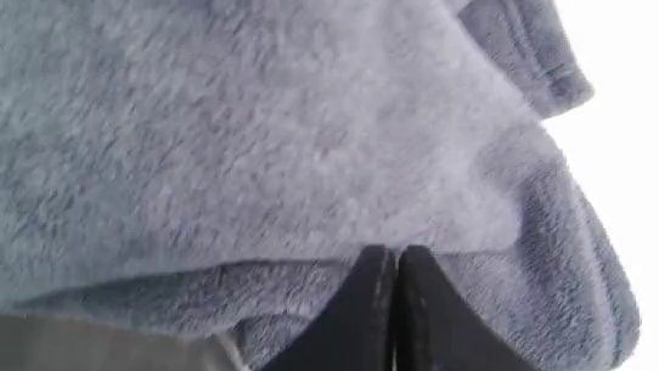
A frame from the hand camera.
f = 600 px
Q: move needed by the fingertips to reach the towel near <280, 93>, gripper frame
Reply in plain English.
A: 2.7 cm to the left, 3.7 cm up and 3.9 cm forward, gripper frame.
